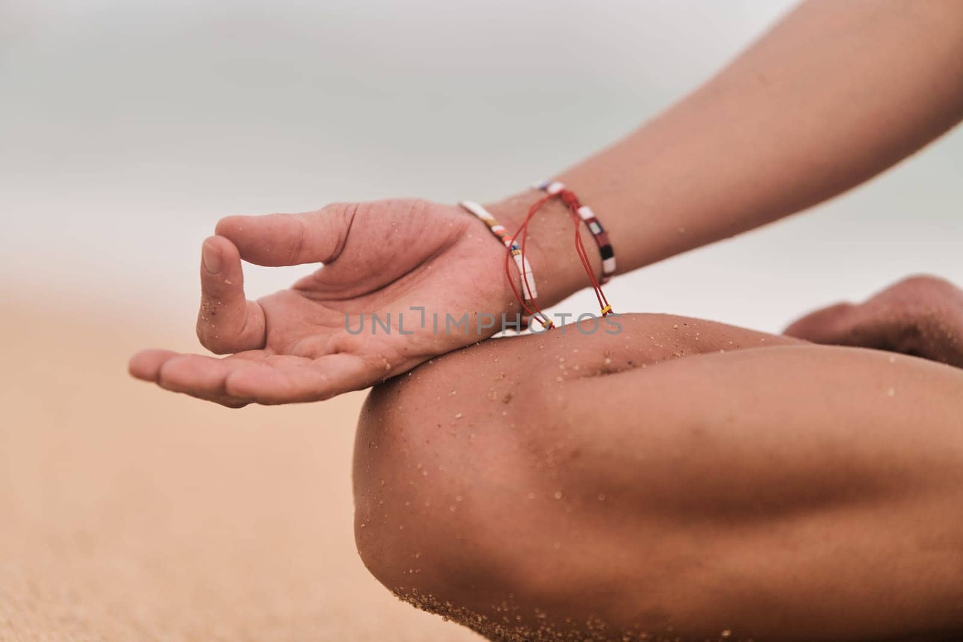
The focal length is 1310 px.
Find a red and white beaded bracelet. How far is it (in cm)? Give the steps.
Position in the image: (518, 261)
Endpoints: (474, 201), (550, 327)
Apparent span = √((550 - 474)² + (327 - 201)²) = 147 px
Actual span ≈ 6.2 cm
Distance from the camera = focal length × actual span / apparent span = 1310 × 6.2 / 147 = 55.3 cm
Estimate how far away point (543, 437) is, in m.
0.456
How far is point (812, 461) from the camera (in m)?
0.441
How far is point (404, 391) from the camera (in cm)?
50.0
